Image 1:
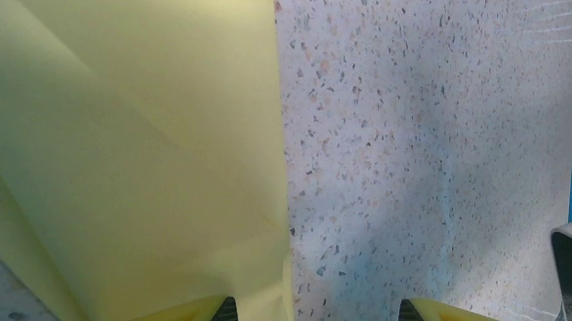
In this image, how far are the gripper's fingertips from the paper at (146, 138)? The gap is 5.7 cm.
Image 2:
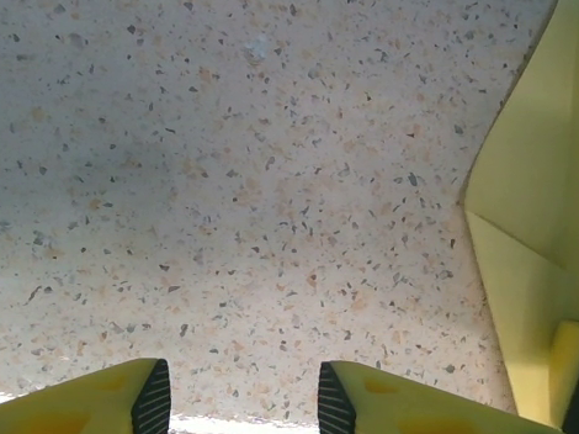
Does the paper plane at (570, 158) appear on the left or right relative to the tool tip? The answer is right.
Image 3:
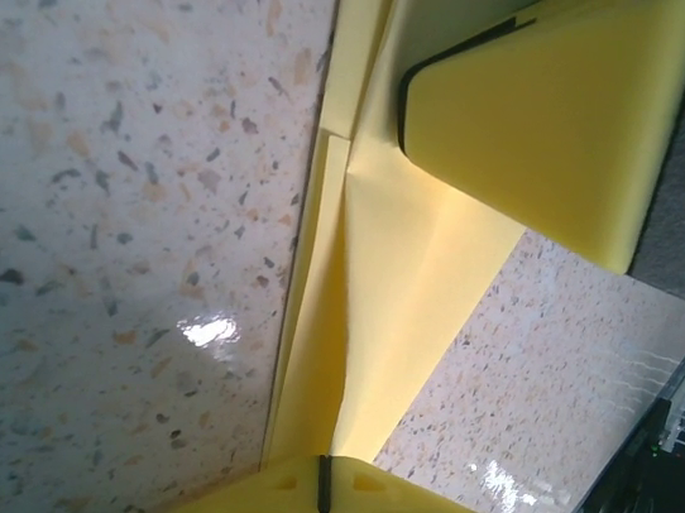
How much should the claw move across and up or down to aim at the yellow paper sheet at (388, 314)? The move is 1.3 cm right and 2.3 cm up.
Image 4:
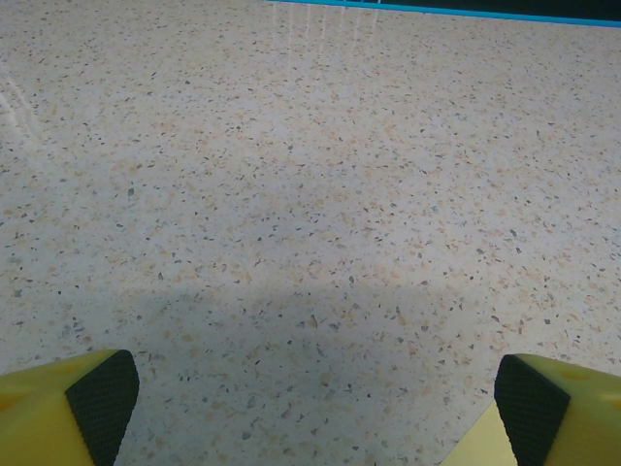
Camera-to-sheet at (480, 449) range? 14.4 cm, roughly.
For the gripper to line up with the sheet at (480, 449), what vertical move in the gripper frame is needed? Roughly 6.7 cm down.
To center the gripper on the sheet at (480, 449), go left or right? Easy: right.
